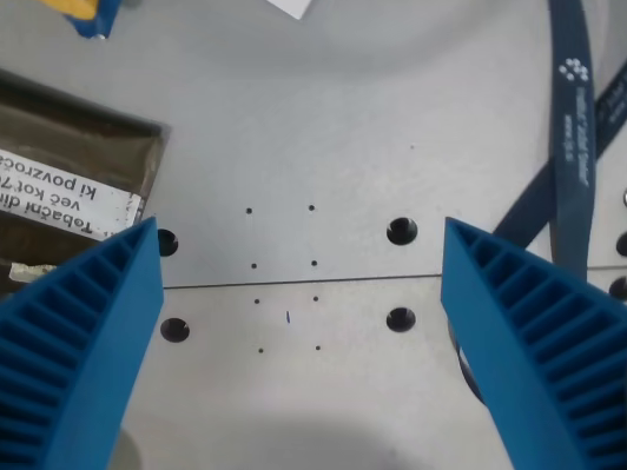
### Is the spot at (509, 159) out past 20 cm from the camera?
yes

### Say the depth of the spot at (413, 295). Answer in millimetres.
It's about 434 mm away.

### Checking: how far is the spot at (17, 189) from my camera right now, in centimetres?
39.5 cm from the camera.

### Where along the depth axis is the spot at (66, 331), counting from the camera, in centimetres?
About 11.3 cm from the camera.

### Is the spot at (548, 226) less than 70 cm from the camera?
yes

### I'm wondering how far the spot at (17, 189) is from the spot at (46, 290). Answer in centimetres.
Around 30.8 cm, point to point.

